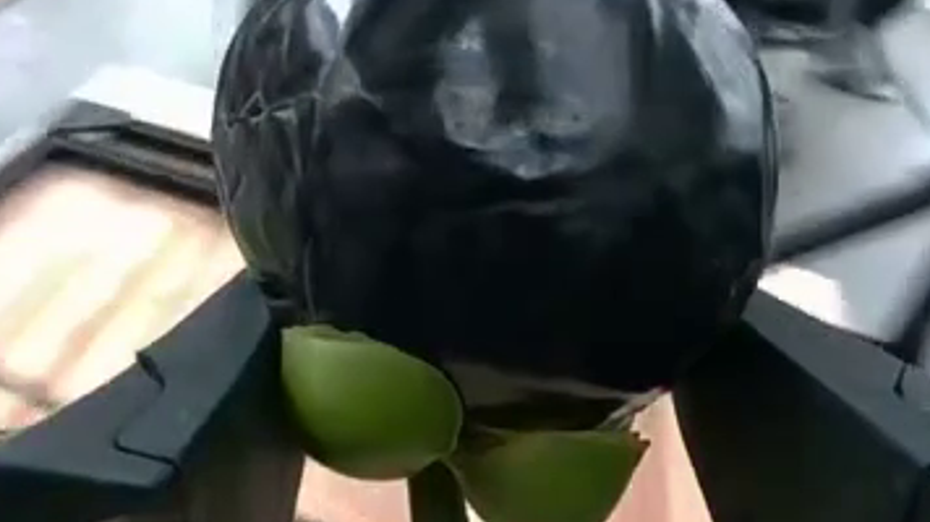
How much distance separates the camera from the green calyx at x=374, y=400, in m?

Approx. 0.082 meters

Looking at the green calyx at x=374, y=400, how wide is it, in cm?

Approx. 1.7 centimeters

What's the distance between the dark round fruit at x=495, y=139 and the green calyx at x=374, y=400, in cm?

Approx. 2.8 centimeters

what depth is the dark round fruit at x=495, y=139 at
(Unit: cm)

Approx. 8.0 centimeters

